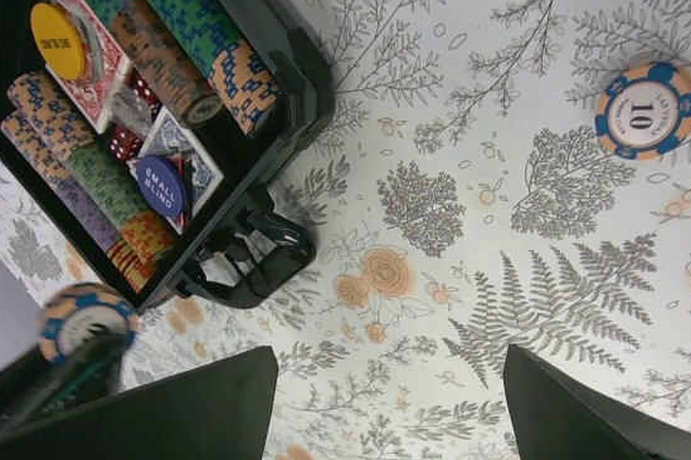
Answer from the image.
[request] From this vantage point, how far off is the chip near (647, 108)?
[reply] Around 215 mm.
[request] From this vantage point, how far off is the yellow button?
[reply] Around 341 mm.
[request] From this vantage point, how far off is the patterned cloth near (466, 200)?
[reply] Around 292 mm.
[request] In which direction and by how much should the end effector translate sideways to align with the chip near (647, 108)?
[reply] Just about 114 mm to the right.
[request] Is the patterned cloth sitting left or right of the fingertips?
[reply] Hmm, right.
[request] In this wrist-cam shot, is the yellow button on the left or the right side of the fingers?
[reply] I'd say left.
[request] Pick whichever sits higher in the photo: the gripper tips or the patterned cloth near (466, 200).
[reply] The patterned cloth near (466, 200) is higher in the photo.
